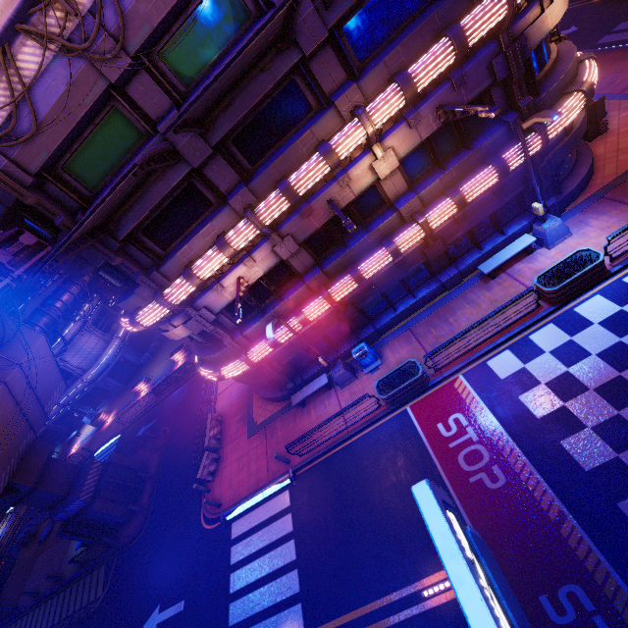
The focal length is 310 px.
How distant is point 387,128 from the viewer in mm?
11500

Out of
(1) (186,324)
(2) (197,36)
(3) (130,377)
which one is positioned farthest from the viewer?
(3) (130,377)

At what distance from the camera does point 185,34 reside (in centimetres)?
869

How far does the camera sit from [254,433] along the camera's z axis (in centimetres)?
1861

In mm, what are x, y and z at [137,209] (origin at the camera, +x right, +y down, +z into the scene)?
(-6385, -3788, 11383)

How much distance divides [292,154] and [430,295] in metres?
9.53

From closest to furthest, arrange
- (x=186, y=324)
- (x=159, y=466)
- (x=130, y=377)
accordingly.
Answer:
(x=186, y=324)
(x=159, y=466)
(x=130, y=377)

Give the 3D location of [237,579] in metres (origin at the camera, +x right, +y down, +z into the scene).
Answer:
(-3.35, 11.68, 13.81)

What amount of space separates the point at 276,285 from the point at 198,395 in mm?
15962

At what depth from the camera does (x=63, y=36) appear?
8.31 m

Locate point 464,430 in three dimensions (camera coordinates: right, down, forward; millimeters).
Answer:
(5621, 4340, 11719)

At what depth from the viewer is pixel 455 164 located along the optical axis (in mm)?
12578

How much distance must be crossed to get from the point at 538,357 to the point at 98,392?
146 ft

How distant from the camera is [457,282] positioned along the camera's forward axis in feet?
51.5

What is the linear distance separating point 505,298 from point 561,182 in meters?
6.27

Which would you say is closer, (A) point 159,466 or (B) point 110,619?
(B) point 110,619

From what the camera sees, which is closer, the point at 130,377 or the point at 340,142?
the point at 340,142

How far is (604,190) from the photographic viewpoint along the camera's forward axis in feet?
45.5

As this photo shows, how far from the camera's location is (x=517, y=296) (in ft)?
39.5

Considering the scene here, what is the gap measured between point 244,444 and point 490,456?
13.1 metres

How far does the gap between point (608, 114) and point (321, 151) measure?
17.0 m

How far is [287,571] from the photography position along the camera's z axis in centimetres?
1267

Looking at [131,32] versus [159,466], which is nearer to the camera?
[131,32]
